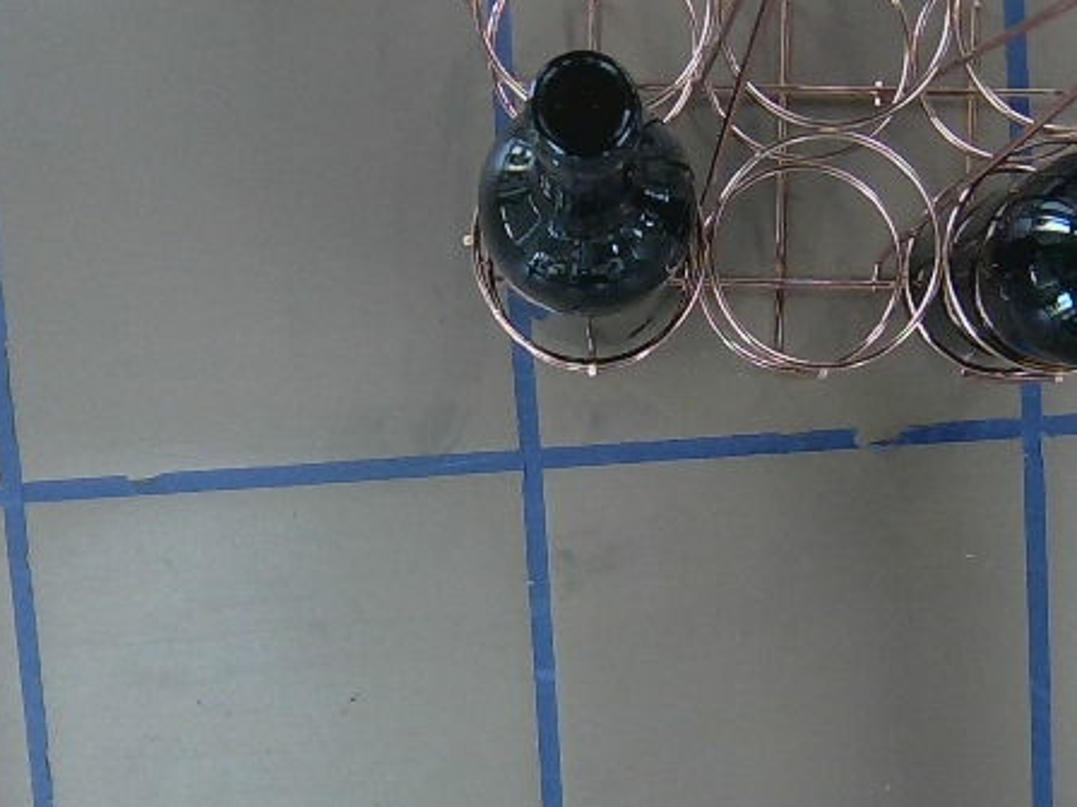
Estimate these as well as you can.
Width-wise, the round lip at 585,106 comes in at 2.5 centimeters.
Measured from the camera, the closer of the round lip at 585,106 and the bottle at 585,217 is the round lip.
